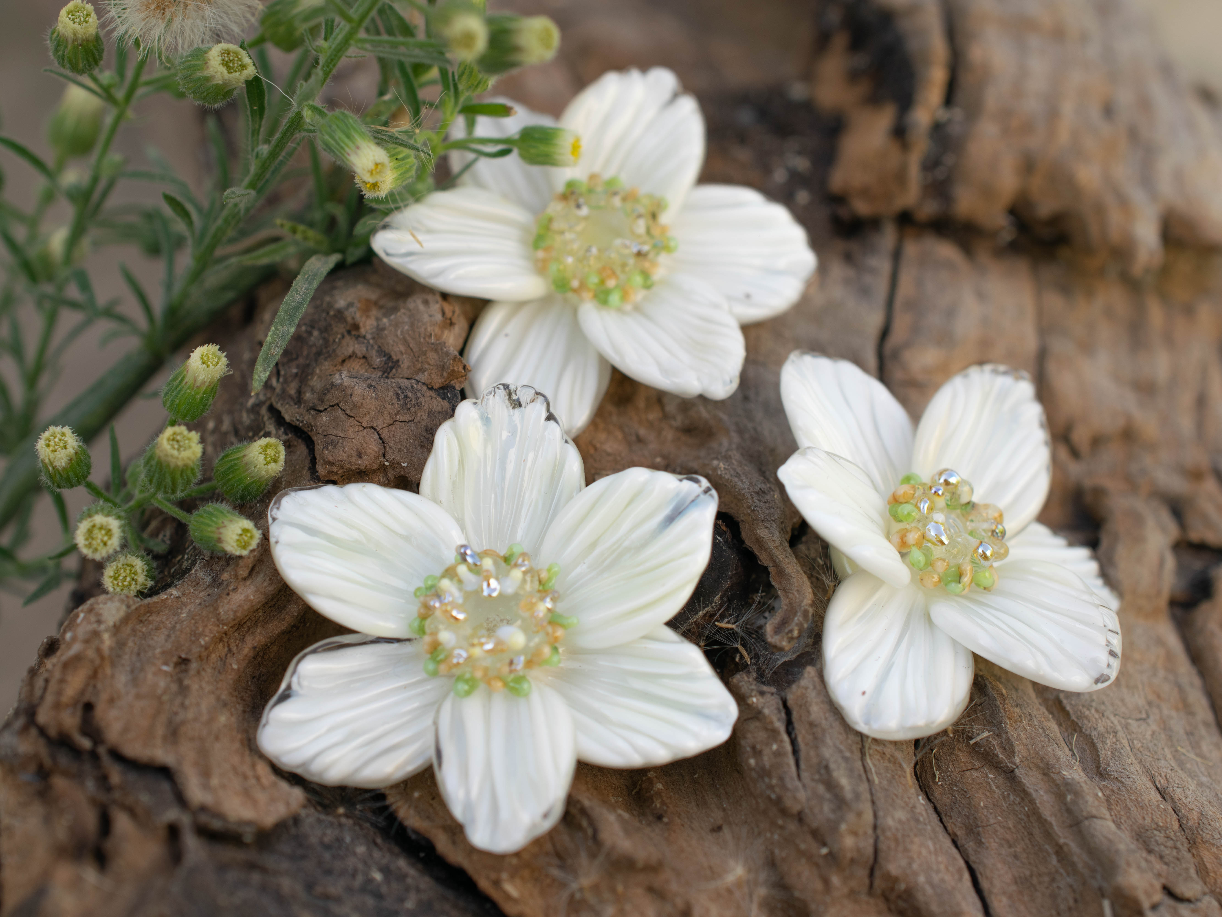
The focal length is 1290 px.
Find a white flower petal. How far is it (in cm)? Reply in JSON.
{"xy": [361, 550], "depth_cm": 11.8}
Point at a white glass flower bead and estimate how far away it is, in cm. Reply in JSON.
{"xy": [498, 624], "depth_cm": 11.7}
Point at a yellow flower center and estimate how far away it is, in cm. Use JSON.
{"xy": [490, 620], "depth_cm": 11.7}
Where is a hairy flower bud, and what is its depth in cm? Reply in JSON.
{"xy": [364, 154], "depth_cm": 11.6}
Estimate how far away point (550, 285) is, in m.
0.140
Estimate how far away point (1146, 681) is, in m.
0.143
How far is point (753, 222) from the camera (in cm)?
15.1
